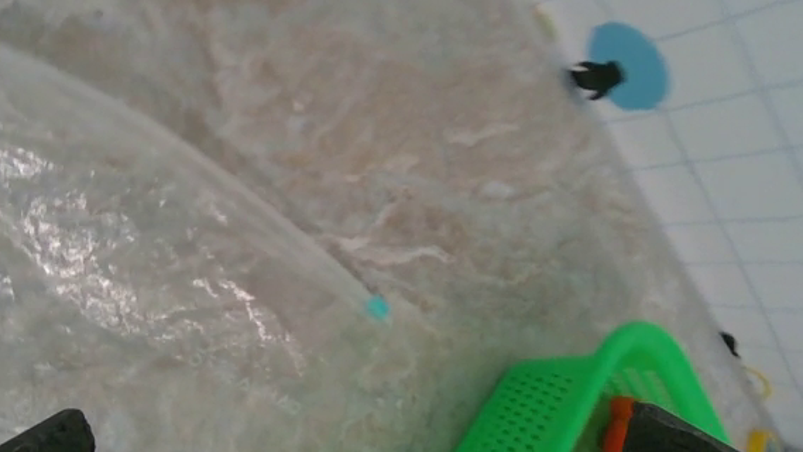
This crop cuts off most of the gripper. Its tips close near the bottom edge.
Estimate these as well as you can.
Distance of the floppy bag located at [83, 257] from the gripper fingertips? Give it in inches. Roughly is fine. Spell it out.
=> Eight inches
